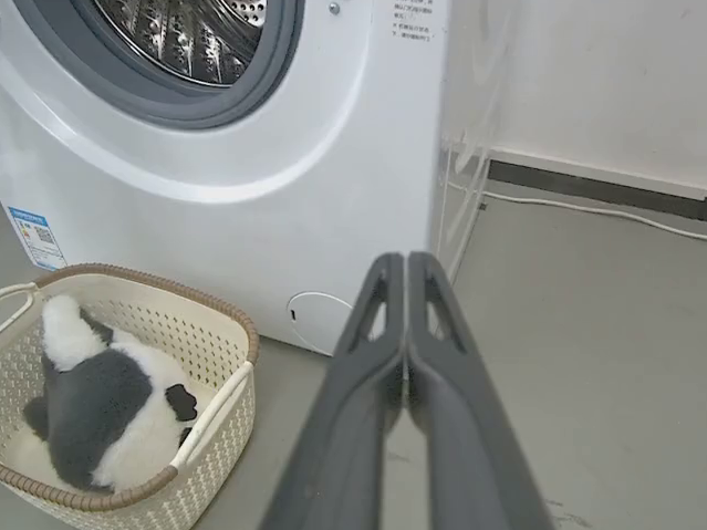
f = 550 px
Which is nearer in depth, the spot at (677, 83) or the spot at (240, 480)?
The spot at (240, 480)
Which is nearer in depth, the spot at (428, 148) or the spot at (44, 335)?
The spot at (428, 148)
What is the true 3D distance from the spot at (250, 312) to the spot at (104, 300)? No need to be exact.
17 cm
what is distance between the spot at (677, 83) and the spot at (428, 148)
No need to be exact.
62 cm
